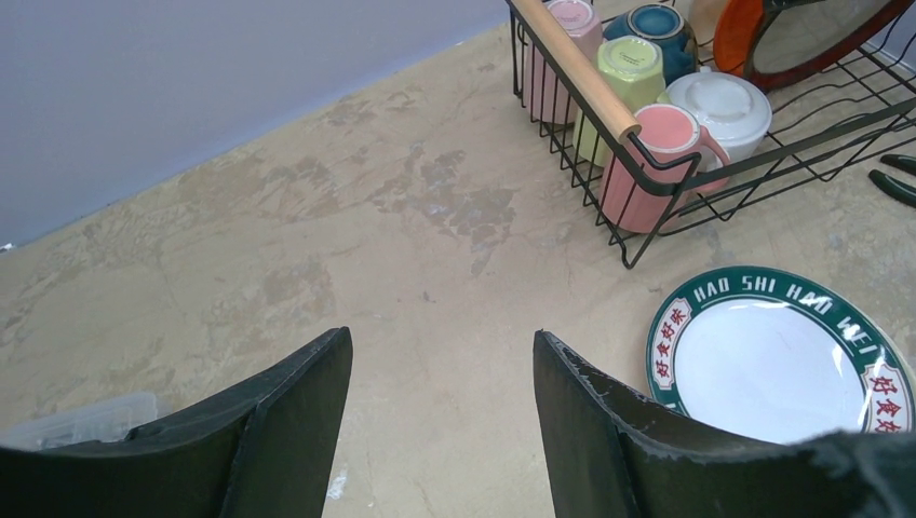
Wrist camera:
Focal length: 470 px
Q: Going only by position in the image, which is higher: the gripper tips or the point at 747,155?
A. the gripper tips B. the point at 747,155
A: B
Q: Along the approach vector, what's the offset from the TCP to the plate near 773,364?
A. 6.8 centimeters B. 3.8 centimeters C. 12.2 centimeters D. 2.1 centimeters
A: C
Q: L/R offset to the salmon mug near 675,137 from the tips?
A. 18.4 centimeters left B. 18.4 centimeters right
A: B
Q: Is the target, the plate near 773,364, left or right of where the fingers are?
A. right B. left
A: A
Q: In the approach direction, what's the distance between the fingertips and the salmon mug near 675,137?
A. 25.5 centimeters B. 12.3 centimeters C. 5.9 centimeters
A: A
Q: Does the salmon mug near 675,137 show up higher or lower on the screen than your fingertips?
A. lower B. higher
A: B
